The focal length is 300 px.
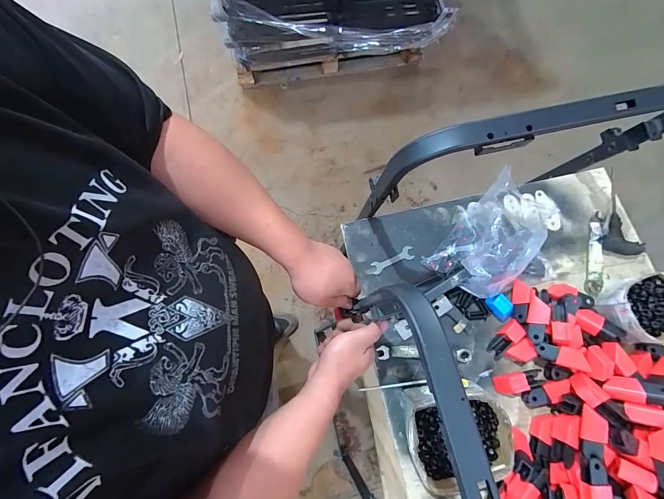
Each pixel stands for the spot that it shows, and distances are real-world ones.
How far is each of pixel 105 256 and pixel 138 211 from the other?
0.047 m

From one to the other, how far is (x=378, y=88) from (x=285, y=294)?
1.304 meters

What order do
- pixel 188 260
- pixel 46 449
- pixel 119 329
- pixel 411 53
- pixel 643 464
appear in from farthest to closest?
1. pixel 411 53
2. pixel 643 464
3. pixel 188 260
4. pixel 119 329
5. pixel 46 449

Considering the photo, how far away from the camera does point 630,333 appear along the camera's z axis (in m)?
0.563

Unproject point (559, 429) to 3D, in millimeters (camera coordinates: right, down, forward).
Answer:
(404, 318, 538)

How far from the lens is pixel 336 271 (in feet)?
1.405

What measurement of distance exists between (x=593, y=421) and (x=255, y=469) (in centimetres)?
56.9

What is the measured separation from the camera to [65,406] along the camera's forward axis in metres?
0.181

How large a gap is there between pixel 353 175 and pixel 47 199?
146.8 cm

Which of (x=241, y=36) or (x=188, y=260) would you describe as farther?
(x=241, y=36)

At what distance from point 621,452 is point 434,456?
0.305 metres

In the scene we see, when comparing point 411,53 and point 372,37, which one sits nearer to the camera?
point 372,37

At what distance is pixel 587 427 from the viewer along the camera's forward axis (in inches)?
20.42

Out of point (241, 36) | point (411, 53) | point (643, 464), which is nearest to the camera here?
point (643, 464)

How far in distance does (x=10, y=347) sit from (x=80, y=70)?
21.4 cm

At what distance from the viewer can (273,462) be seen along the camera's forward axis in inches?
12.64

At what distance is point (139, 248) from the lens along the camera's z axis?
25.2 centimetres

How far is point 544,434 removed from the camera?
547 mm

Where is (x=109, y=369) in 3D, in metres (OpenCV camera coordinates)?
(-0.161, 0.086, 0.219)

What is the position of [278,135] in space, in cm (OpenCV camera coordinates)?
(-28.4, -60.7, 162.1)

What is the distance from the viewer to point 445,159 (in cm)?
151.7

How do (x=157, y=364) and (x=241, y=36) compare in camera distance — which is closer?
(x=157, y=364)

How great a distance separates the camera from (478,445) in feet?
0.901
